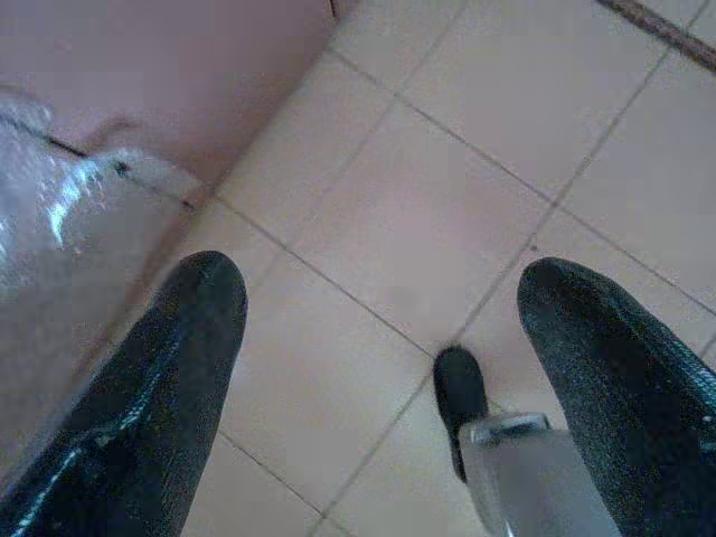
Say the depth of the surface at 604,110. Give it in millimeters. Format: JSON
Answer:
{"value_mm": 663}
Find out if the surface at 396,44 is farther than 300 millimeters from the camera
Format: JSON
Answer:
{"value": true}
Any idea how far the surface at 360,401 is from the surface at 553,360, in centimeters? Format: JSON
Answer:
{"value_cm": 62.2}
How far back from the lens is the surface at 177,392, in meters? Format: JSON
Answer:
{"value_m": 0.067}
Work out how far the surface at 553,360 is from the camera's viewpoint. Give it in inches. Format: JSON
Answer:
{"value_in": 3.6}
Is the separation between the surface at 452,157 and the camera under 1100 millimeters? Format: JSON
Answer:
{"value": true}
